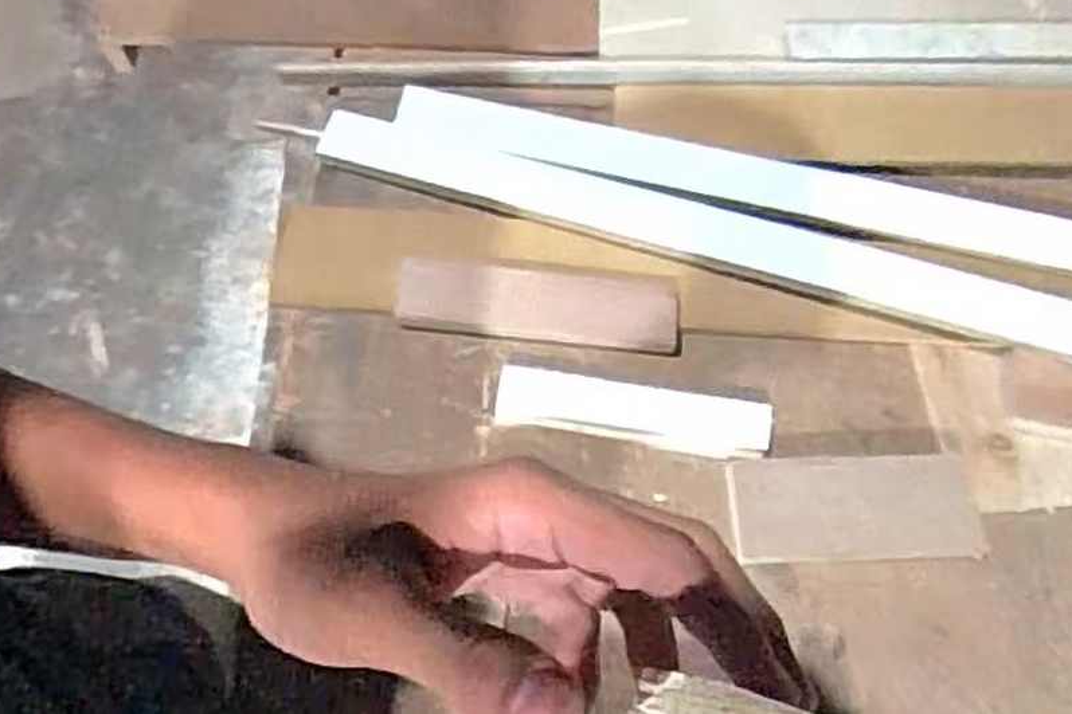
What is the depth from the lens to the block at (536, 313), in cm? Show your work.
Edge pixels: (396, 290), (679, 317)
Physical span across the line of sight ≈ 22.4 cm
Span in pixels = √((679 − 396)² + (317 − 290)²) = 284 px
Focal length ≈ 990 px
Distance = focal length × physical span ÷ span in pixels = 990 × 22.4 ÷ 284 = 78.1 cm
